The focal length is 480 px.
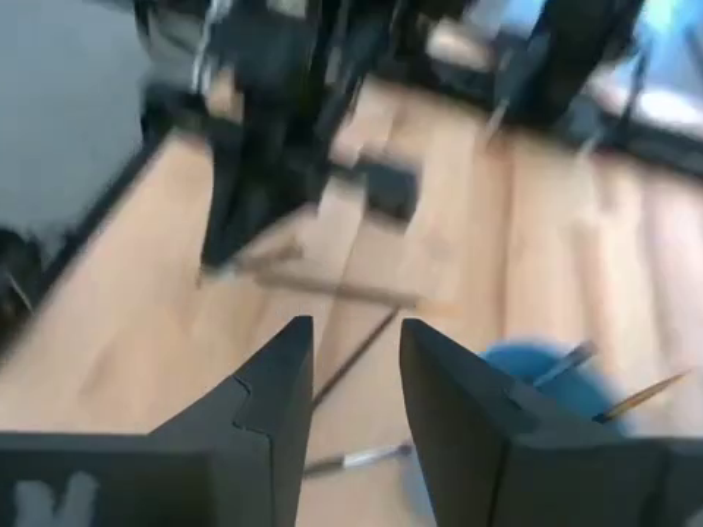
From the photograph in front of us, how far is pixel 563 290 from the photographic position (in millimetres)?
433

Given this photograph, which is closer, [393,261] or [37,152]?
[393,261]

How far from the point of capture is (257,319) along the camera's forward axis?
0.353 metres

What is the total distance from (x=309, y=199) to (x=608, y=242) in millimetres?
341

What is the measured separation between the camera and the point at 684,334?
43.3 cm

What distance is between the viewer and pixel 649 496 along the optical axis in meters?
0.041

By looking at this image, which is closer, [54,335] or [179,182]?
[54,335]

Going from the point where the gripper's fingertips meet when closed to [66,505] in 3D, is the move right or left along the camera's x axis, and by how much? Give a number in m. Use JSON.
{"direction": "left", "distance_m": 0.024}

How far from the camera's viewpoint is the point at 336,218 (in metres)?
0.427

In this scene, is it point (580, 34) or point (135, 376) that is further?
point (580, 34)

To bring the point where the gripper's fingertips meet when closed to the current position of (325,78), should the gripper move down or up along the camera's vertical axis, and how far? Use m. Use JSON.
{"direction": "up", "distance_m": 0.116}

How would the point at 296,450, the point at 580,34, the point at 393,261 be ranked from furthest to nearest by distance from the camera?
1. the point at 580,34
2. the point at 393,261
3. the point at 296,450

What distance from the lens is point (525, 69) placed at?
0.563 metres

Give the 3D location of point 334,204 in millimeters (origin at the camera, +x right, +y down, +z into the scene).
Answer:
(-17, -54, 438)

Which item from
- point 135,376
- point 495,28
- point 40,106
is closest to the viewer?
point 135,376

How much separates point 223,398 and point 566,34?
540 millimetres

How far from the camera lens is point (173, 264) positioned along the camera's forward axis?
36.5 cm

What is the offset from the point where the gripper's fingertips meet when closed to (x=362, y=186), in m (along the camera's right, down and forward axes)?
(0.003, -0.062, 0.157)

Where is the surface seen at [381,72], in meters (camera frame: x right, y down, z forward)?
(0.034, -0.224, 0.559)

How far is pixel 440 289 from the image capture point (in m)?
0.406

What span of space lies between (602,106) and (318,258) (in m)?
0.413

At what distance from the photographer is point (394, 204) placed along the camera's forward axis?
266 mm

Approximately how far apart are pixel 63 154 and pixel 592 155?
4.883ft

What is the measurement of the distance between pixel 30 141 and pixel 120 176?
4.454 feet

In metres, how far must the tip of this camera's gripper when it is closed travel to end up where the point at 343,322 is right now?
0.259

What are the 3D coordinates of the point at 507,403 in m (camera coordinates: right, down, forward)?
(0.022, 0.020, 0.069)

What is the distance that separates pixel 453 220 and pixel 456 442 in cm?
39.4
